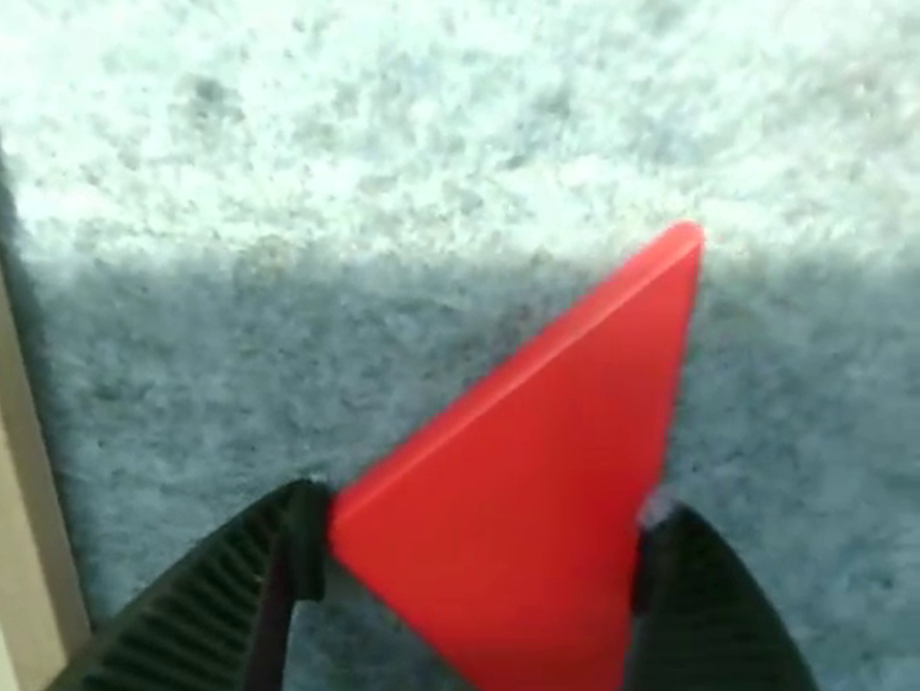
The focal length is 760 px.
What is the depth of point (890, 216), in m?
0.102
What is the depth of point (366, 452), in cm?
11.6
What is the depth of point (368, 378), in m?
0.112
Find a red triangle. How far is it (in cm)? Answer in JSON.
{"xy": [491, 530], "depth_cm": 10.9}
